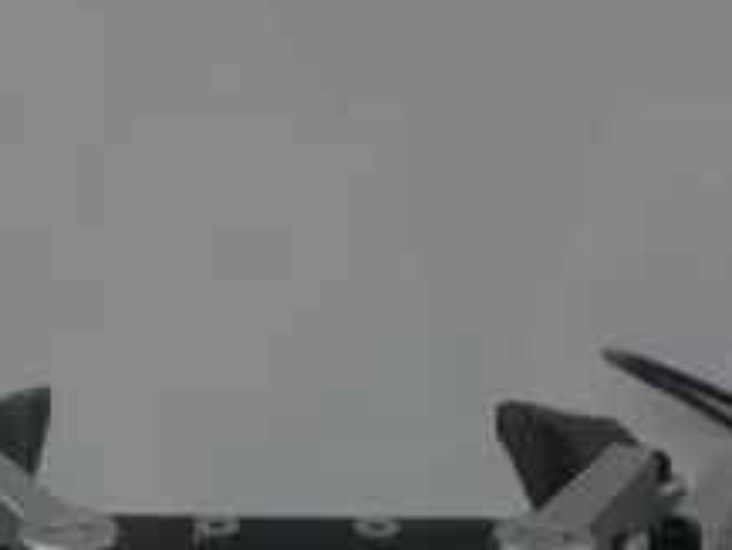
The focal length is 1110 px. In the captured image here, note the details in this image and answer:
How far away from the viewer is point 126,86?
62.5 centimetres

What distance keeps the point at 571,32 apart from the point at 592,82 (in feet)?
0.104

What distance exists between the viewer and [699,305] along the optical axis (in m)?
0.690

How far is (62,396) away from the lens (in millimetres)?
662

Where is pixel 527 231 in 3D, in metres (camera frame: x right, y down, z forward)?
(0.092, -0.027, 0.669)

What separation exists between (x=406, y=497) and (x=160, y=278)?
0.201 m

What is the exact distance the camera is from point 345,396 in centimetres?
68.1

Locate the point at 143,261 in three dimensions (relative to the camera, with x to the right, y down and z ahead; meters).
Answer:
(-0.133, -0.008, 0.650)

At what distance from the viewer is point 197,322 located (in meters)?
0.661

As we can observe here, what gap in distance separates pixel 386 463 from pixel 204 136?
22.6 cm

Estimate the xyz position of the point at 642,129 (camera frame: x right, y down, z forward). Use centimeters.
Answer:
(15.7, -8.5, 66.2)

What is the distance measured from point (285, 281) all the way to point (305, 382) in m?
0.063

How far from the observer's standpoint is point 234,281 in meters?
0.658

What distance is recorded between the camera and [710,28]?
65.3 cm

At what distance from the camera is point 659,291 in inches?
27.02

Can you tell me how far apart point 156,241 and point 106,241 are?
0.030m

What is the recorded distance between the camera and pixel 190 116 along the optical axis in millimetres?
633

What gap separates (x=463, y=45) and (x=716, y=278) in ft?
0.669
